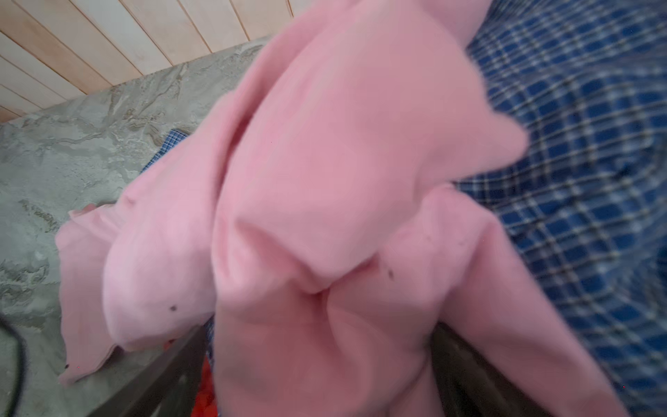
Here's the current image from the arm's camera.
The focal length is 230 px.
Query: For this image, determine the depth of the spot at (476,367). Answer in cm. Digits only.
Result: 7.0
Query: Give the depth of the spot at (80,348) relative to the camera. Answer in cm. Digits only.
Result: 24.2
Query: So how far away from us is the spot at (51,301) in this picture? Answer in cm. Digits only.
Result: 28.4
